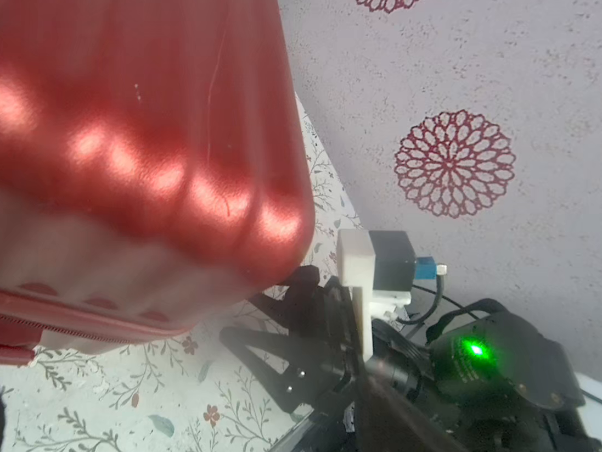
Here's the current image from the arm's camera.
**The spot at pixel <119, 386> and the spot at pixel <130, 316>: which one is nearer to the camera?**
spot at pixel <130, 316>

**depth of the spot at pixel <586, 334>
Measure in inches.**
27.6

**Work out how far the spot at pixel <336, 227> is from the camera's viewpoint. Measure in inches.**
27.8

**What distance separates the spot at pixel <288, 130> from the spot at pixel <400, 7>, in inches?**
26.5

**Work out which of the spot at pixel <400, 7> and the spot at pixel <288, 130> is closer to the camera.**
spot at pixel <288, 130>

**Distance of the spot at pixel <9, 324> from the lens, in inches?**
6.2

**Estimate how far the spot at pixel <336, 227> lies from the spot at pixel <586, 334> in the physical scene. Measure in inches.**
14.4

